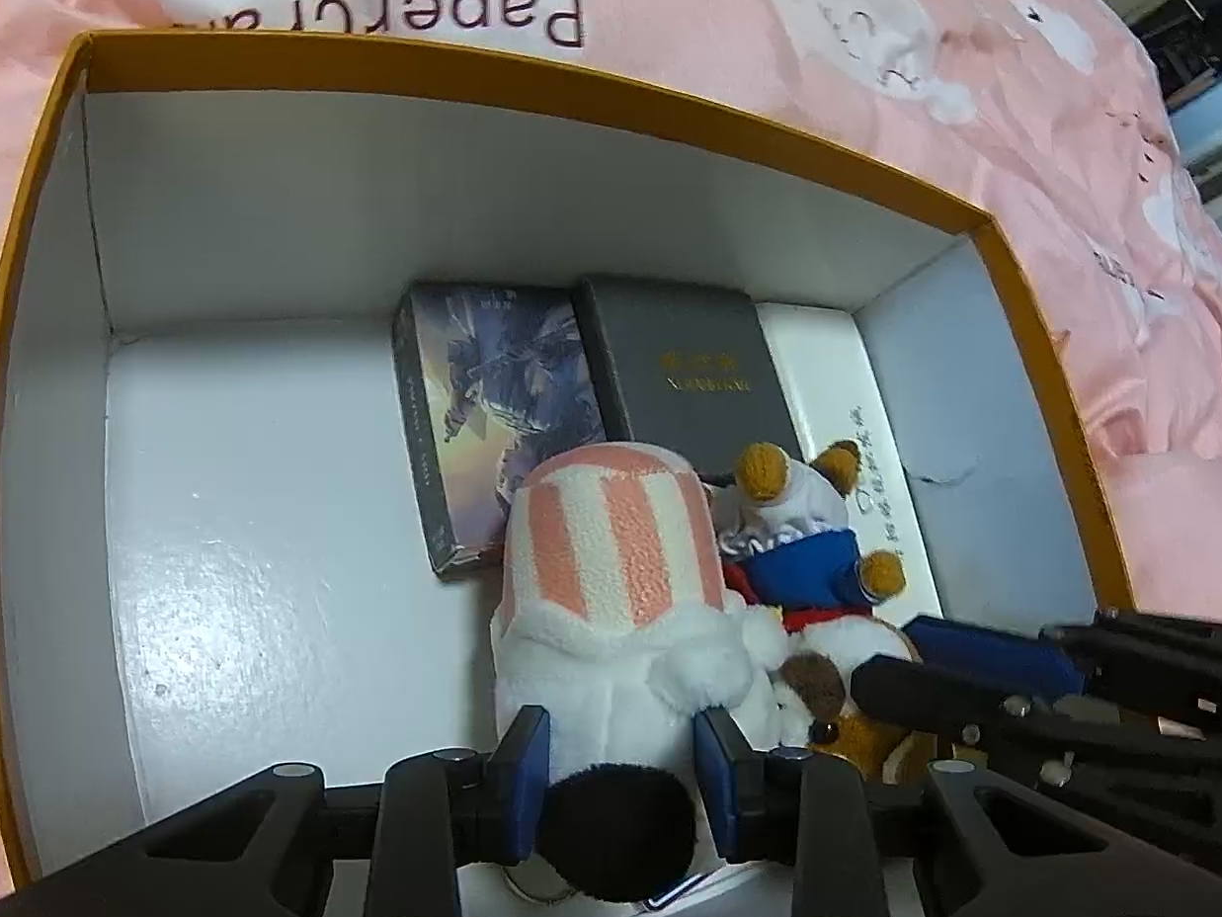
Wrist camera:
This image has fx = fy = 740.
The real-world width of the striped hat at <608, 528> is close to five centimetres.
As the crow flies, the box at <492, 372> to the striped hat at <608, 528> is nine centimetres.
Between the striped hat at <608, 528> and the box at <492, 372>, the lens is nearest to the striped hat.
